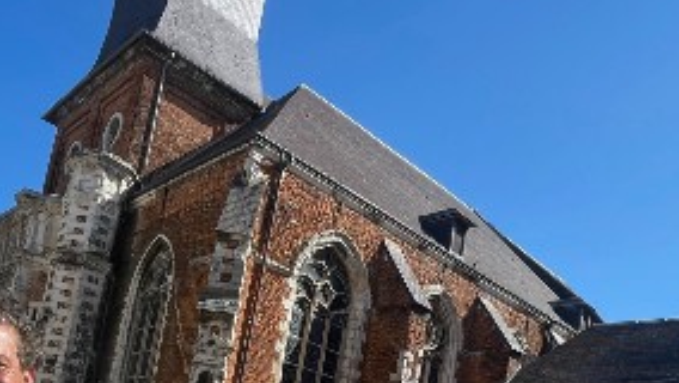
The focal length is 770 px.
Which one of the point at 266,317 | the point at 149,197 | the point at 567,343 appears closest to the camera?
the point at 266,317

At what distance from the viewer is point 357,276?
17290 mm

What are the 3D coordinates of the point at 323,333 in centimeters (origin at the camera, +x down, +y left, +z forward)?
(313, 37, 1676)

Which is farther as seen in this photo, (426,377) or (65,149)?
(65,149)

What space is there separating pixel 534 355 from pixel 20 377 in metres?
21.7

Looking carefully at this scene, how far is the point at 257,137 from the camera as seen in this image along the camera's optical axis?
606 inches

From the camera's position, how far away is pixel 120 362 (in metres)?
16.7

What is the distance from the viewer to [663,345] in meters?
20.4

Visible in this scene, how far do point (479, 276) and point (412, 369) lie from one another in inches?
193

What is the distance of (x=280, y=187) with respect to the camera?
15.8m

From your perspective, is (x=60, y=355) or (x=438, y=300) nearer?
(x=60, y=355)

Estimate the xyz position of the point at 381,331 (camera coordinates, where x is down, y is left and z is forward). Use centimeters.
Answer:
(307, -88, 1683)

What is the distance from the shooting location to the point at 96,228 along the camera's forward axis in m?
17.8

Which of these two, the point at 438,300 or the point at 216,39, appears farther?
the point at 216,39

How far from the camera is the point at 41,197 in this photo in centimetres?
2128

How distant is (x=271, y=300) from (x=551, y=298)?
46.1 feet

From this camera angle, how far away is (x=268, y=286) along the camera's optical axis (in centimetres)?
1534

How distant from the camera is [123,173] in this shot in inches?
739

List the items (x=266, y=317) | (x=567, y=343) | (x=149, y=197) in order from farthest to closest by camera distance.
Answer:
(x=567, y=343), (x=149, y=197), (x=266, y=317)

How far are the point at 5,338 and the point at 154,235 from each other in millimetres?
15558

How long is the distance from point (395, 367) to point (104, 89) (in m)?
12.6

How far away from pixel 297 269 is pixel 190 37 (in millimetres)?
9253

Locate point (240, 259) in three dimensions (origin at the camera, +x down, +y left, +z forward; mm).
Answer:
(1315, 1937, 14668)
